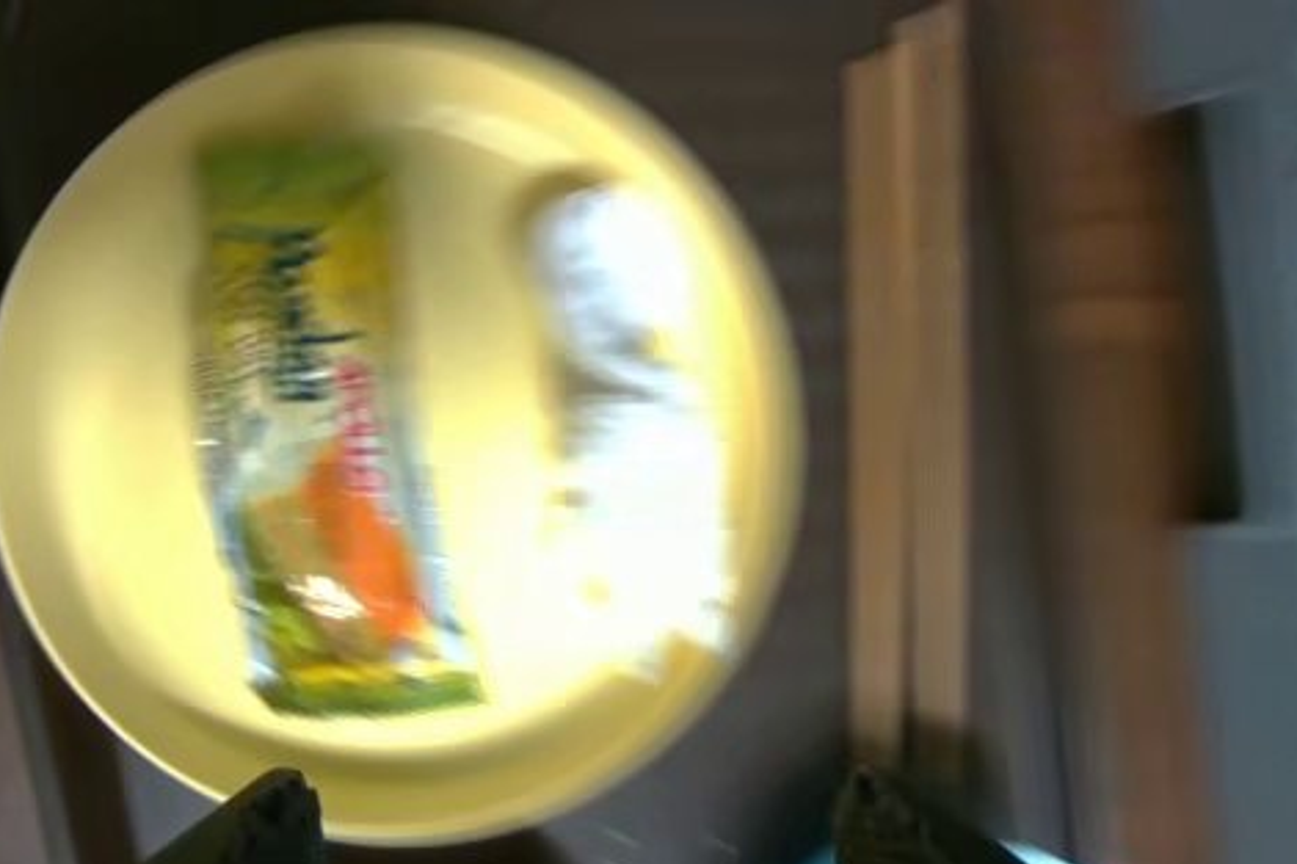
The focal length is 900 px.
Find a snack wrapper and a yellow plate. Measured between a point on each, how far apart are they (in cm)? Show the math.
Snack wrapper: pixel (310, 459), depth ≈ 20.2 cm
Yellow plate: pixel (500, 125), depth ≈ 21.9 cm
Offset in the image plane ≈ 9.2 cm
Depth offset = 21.9 - 20.2 = 1.7 cm
Straight-line distance = √(offset in the image plane² + depth offset²) = √(9.2² + 1.7²) = 9.4 cm
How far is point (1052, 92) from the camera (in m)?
0.293
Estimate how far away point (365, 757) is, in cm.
21.2
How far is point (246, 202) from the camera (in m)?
0.193
